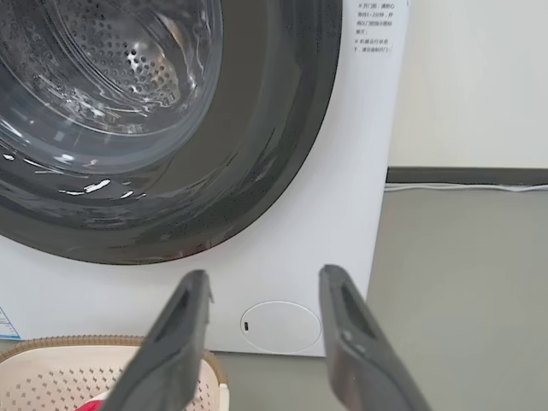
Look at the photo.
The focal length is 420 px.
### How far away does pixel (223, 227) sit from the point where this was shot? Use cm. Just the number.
45.2

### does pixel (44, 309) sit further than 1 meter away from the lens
No.

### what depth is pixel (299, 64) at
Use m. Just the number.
0.357

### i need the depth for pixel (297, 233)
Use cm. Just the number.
50.2

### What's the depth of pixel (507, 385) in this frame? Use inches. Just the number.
24.1

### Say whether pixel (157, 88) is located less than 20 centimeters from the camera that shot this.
No.

